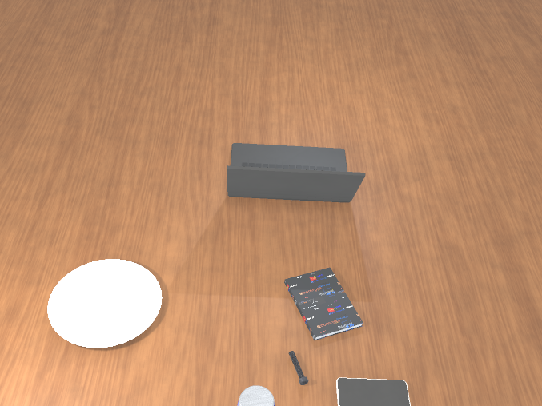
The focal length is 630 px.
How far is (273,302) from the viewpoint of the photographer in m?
1.437

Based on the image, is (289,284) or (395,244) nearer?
(289,284)

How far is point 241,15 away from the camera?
2.439m

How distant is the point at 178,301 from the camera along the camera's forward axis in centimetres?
142.2

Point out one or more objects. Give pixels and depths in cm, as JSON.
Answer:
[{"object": "book", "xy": [323, 304], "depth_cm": 142.6}, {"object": "phone", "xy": [372, 395], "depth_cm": 127.1}, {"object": "plate", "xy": [104, 303], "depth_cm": 140.1}]

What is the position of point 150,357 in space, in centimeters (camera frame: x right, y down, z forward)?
(-24.9, 32.2, 131.2)

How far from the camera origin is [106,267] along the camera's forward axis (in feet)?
4.803

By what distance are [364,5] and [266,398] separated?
188.8 cm

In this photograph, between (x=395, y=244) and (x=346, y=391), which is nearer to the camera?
(x=346, y=391)

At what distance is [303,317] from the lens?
140.6 centimetres

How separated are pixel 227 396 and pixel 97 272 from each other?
1.421 feet

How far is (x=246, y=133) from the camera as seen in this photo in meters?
1.896

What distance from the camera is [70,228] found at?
1567mm

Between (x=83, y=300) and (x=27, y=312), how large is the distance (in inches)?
4.71

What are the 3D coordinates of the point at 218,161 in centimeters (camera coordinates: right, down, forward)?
(-14.7, -11.9, 179.2)

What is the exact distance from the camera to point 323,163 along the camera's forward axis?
1793mm

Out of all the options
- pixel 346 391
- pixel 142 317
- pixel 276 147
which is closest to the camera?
pixel 346 391

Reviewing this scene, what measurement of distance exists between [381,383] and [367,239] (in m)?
0.415
